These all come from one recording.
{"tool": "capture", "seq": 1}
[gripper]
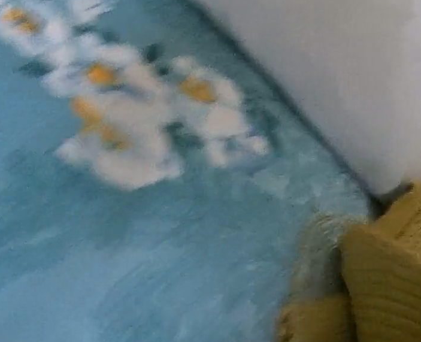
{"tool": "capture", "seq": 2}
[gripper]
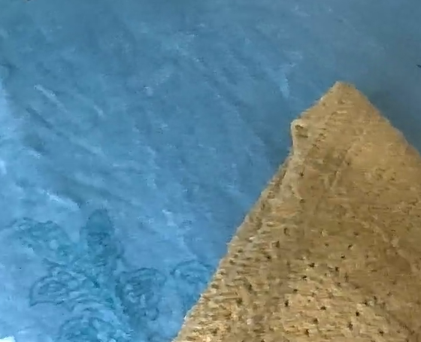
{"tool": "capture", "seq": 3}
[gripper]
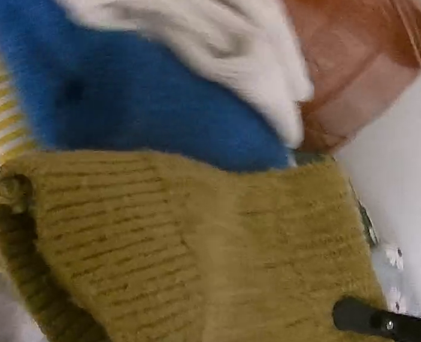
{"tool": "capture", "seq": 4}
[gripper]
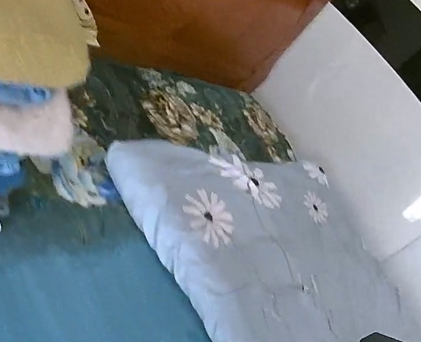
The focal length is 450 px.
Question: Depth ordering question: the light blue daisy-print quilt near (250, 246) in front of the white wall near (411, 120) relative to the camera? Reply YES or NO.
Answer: YES

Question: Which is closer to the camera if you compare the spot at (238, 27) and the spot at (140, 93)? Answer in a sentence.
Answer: In this photo, of the spot at (238, 27) and the spot at (140, 93), the one closer to the camera is the spot at (140, 93).

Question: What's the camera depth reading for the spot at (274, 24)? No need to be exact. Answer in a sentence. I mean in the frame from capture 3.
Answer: The range from the camera to the spot at (274, 24) is 26 cm.

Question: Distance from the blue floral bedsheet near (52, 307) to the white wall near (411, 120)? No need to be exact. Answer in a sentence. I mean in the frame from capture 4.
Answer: The real-world distance between the white wall near (411, 120) and the blue floral bedsheet near (52, 307) is approximately 175 cm.

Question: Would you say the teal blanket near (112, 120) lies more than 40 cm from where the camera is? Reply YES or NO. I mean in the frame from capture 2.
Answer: NO

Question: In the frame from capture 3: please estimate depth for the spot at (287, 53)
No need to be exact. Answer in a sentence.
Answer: The range from the camera to the spot at (287, 53) is 28 cm.

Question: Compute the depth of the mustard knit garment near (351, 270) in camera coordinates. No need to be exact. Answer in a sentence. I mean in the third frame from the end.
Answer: The photo places the mustard knit garment near (351, 270) at a depth of 24 cm.

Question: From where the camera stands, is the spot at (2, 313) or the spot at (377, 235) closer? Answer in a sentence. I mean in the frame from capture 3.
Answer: Of the spot at (2, 313) and the spot at (377, 235), the one in front from the camera's view is the spot at (2, 313).

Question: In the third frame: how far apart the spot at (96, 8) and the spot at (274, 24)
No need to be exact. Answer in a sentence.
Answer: The distance of the spot at (96, 8) from the spot at (274, 24) is about 12 cm.

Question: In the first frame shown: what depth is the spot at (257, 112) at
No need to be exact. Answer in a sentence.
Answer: The z-distance from the camera to the spot at (257, 112) is 32 cm.

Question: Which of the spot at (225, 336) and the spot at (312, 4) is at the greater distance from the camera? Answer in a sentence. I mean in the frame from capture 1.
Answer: For the spot at (225, 336) versus the spot at (312, 4), the deeper object is the spot at (312, 4).

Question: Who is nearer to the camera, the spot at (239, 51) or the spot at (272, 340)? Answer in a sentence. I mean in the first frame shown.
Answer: Of the spot at (272, 340) and the spot at (239, 51), the one nearer the lens is the spot at (272, 340).

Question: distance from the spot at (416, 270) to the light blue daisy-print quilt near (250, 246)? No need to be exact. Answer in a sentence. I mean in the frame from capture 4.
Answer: The actual distance between the spot at (416, 270) and the light blue daisy-print quilt near (250, 246) is close to 126 cm.

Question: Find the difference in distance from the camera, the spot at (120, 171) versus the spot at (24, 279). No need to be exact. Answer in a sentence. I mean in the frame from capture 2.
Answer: The spot at (120, 171) is farther from the camera than the spot at (24, 279) by 5 cm.

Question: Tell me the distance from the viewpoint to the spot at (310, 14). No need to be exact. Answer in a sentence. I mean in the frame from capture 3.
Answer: The z-distance from the camera to the spot at (310, 14) is 66 cm.

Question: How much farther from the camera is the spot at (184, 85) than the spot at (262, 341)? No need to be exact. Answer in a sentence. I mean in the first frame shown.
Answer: Taking the spot at (262, 341) as the reference, the spot at (184, 85) is farther away by 4 cm.

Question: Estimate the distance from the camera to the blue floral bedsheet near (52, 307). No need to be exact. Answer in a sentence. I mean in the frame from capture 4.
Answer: The blue floral bedsheet near (52, 307) appears at a camera distance of 54 cm.

